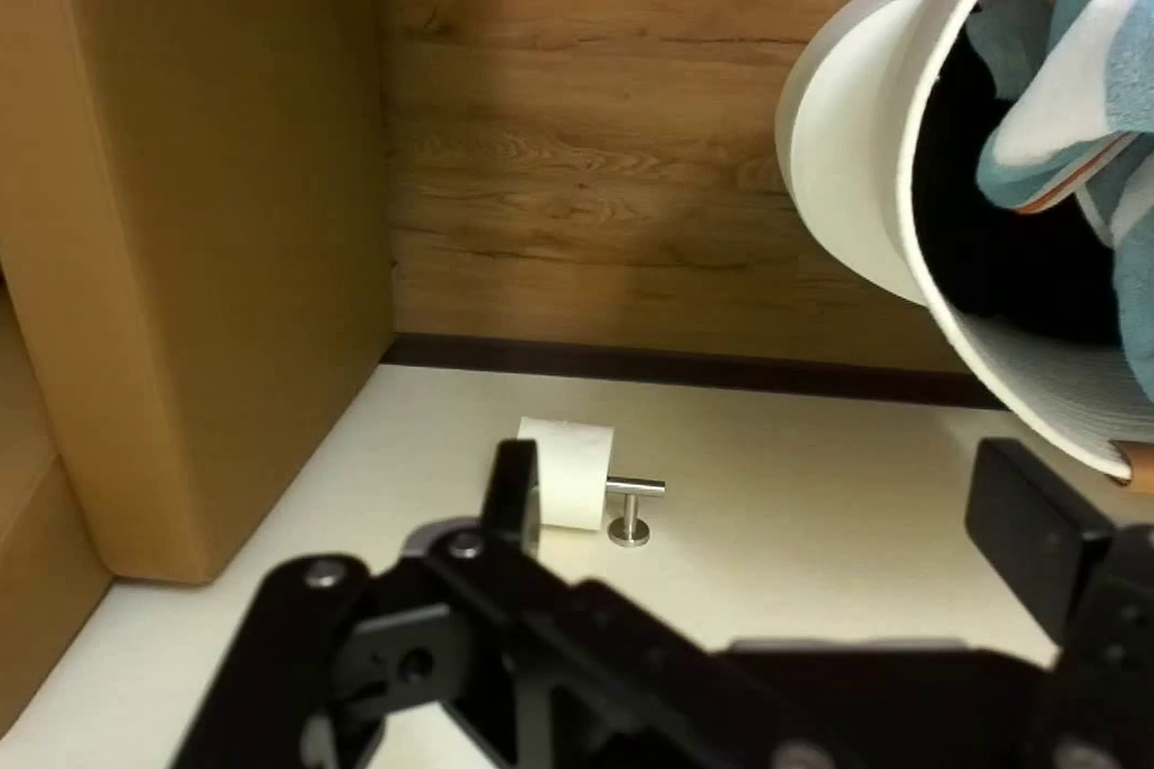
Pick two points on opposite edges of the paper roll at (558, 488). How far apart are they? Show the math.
Physical span: about 11.7 cm
Opposite edges: (553, 526), (567, 422)
Apparent span = sqrt((567 - 553)^2 + (526 - 422)^2) = 105 px
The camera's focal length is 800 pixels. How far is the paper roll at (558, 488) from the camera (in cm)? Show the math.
Distance = focal length * physical span / apparent span = 800 * 11.7 / 105 = 89.1 cm
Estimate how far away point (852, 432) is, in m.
1.195
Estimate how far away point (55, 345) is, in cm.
64.3
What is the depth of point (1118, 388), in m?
0.585
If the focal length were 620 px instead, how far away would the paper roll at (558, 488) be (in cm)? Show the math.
Distance = focal length * physical span / apparent span = 620 * 11.7 / 105 = 69.1 cm
